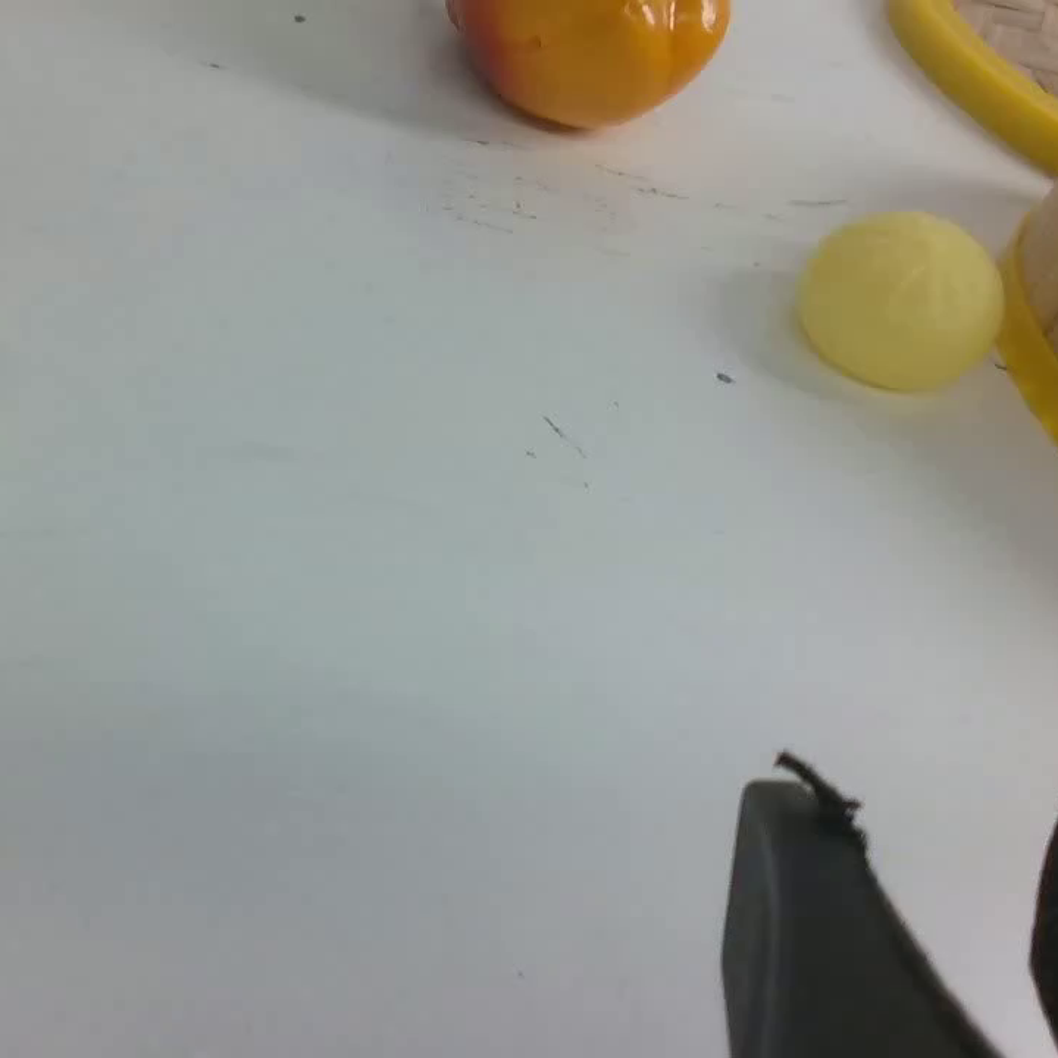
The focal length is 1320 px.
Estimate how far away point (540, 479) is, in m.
0.30
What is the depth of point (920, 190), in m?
0.46
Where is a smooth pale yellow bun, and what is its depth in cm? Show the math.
Location: (898, 291)
Edge pixels: (798, 301), (1002, 301)
Apparent size = 1002 − 798 = 204 px
Physical size ≈ 5.3 cm
Depth = focal length × physical size ÷ apparent size = 1320 × 5.3 ÷ 204 = 34.3 cm
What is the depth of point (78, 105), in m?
0.35
